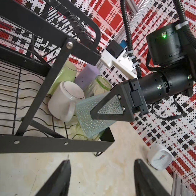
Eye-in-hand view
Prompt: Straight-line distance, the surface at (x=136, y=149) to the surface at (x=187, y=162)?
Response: 11.2 inches

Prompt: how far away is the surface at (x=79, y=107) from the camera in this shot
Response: 9.9 inches

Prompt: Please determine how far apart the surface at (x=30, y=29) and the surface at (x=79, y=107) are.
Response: 6.0 inches

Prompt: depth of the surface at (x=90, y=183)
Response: 12.5 inches

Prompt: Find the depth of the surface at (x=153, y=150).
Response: 21.3 inches

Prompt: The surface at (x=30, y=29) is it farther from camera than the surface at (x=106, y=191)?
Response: nope

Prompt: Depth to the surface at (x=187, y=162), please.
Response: 24.0 inches

